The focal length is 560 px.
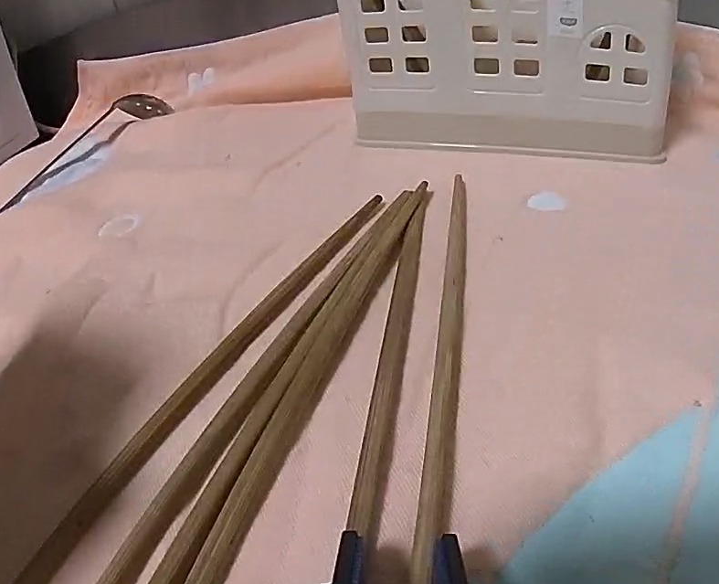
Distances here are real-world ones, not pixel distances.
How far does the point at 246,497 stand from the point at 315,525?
2.2 centimetres

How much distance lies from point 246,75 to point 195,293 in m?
0.304

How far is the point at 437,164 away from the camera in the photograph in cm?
31.3

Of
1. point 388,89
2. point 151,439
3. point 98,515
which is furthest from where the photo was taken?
point 388,89

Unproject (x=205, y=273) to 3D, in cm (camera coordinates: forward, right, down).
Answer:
(25.0, -7.0, -1.0)

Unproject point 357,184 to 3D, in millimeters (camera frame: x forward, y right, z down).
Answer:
(303, -1, -59)

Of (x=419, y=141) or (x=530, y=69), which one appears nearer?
(x=530, y=69)

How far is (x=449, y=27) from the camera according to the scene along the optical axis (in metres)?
0.286

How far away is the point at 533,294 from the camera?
0.206 meters

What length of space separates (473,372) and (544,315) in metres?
0.040

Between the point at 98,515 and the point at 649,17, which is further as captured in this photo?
the point at 649,17

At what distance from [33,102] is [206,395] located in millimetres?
600

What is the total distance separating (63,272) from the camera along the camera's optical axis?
0.280m

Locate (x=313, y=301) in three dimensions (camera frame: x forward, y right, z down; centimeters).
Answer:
(21.8, -1.8, 0.3)

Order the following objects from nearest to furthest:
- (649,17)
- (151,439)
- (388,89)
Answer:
(151,439) < (649,17) < (388,89)

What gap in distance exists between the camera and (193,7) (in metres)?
0.469

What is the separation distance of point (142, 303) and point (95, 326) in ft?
0.077

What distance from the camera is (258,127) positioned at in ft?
1.323

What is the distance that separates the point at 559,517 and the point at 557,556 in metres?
0.012

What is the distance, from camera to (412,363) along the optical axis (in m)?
0.184

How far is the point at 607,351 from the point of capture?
17.7cm

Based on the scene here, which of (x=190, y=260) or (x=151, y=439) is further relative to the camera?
(x=190, y=260)

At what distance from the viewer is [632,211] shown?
25.3 centimetres
